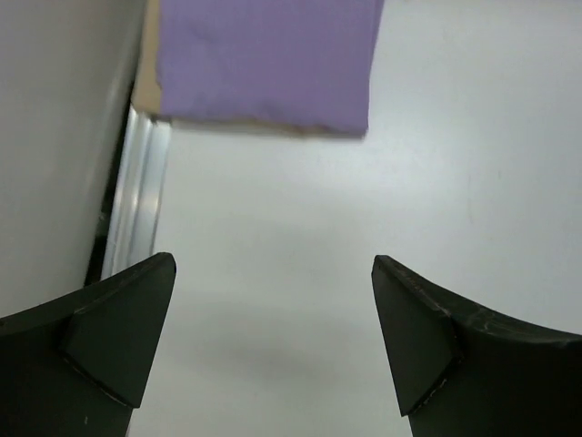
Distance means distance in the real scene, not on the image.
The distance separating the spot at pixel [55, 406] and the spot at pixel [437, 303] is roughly 3.6 inches.
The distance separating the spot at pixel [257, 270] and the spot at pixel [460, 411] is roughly 14.3 inches.
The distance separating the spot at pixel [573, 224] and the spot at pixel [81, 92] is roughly 23.0 inches.
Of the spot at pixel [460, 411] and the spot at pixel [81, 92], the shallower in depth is the spot at pixel [460, 411].
